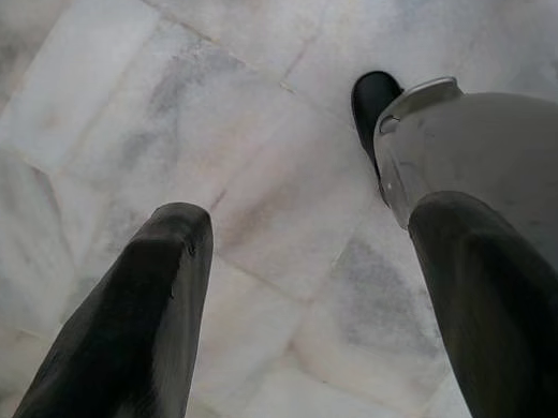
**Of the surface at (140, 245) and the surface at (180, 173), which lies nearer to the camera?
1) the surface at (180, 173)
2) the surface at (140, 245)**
2) the surface at (140, 245)

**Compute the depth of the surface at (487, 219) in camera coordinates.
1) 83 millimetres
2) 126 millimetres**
1) 83 millimetres

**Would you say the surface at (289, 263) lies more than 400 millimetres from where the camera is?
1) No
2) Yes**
2) Yes

